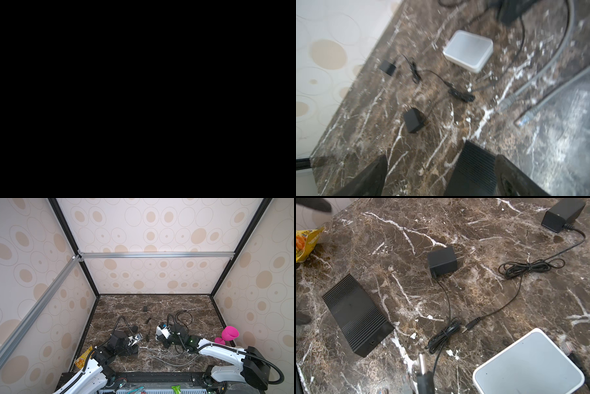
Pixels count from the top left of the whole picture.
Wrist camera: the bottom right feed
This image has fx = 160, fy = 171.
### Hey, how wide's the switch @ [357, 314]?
Somewhere near 0.067 metres.

